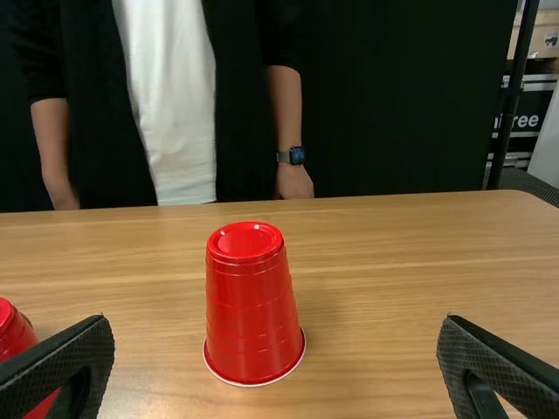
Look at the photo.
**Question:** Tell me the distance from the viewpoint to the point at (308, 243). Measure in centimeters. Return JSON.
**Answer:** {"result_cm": 48.8}

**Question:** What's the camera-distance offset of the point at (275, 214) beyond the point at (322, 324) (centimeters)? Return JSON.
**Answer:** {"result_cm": 24.1}

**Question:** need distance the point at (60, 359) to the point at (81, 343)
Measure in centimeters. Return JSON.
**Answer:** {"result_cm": 0.8}

